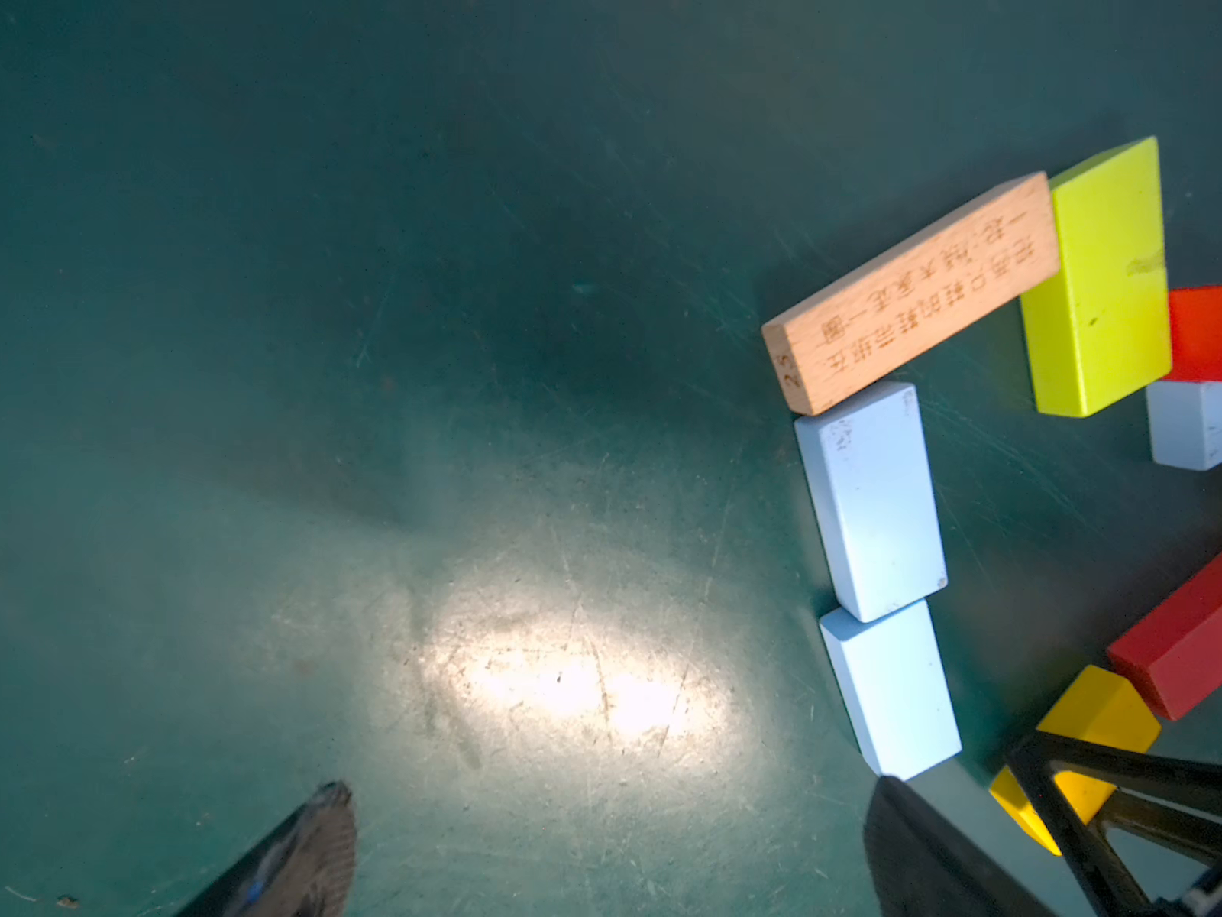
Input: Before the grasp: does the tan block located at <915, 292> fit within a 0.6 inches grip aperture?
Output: No.
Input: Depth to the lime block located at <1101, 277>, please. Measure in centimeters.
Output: 13.6 centimeters.
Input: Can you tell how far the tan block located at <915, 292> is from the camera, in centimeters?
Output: 13.0 centimeters.
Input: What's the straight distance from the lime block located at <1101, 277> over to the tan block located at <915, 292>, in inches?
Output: 2.1 inches.
